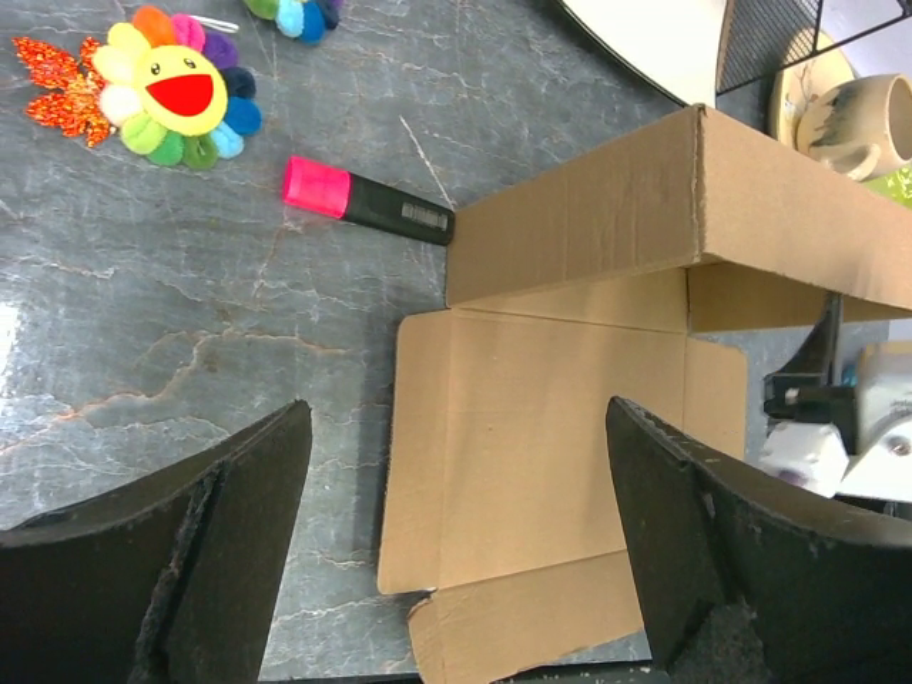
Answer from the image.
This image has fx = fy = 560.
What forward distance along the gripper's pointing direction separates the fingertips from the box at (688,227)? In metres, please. Along the tool axis, the box at (688,227) sits beyond the tool tip by 0.091 m.
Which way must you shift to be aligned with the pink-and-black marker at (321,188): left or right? For alignment with the pink-and-black marker at (321,188), the direction of travel is left.
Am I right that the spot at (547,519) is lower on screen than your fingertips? Yes.
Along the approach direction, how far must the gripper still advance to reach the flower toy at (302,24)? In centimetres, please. The approach depth from the fingertips to the flower toy at (302,24) is about 23.4 cm.
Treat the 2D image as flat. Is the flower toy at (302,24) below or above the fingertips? In the 2D image, the flower toy at (302,24) is above the fingertips.
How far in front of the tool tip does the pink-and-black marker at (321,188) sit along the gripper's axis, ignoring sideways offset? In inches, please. Along where the gripper points, the separation between its tips and the pink-and-black marker at (321,188) is 6.8 in.
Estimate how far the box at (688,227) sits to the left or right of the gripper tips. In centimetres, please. Taken left-right from the claw, the box at (688,227) is located 8.9 cm to the right.
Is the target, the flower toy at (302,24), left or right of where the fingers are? From the hand's current position, the flower toy at (302,24) is to the left.
